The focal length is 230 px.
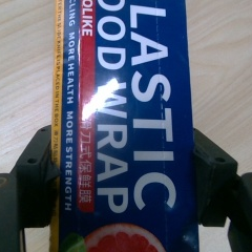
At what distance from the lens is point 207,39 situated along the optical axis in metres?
0.20

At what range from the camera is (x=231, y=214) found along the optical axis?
77 millimetres

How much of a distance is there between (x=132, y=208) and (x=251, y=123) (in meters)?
0.16

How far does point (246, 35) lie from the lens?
203mm

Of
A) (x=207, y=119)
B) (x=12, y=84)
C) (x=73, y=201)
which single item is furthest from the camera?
(x=207, y=119)

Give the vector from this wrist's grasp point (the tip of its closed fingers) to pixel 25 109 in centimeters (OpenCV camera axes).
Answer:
(-6.8, -2.0, 4.9)

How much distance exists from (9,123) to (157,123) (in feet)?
0.40

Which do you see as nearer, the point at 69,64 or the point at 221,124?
the point at 69,64

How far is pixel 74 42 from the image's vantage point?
84 mm

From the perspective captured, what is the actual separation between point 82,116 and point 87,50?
0.03 metres

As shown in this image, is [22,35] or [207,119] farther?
[207,119]

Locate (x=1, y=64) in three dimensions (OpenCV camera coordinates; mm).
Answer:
(-94, -47, 161)

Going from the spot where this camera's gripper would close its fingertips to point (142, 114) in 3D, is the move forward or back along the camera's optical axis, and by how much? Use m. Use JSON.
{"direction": "back", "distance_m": 0.030}

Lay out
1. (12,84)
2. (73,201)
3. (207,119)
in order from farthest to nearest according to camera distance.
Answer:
(207,119)
(12,84)
(73,201)

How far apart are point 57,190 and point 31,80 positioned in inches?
4.61

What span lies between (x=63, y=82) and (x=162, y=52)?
40 millimetres

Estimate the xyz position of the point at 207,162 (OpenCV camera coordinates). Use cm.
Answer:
(2.6, 1.2, 7.8)

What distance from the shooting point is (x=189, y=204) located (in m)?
0.08

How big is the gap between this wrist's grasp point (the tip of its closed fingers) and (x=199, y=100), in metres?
0.10

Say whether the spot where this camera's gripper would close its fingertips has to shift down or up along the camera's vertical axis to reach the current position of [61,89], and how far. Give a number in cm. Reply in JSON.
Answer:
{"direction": "up", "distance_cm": 2.1}

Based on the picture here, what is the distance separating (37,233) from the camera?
0.16 metres

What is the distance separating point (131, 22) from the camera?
0.298 ft

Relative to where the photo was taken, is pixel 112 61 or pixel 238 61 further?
pixel 238 61

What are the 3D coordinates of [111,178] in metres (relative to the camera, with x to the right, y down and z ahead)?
(-0.005, 0.017, 0.077)

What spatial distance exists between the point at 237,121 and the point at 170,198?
13.9cm

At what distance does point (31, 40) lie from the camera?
0.17 m

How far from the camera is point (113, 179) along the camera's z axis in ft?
0.25
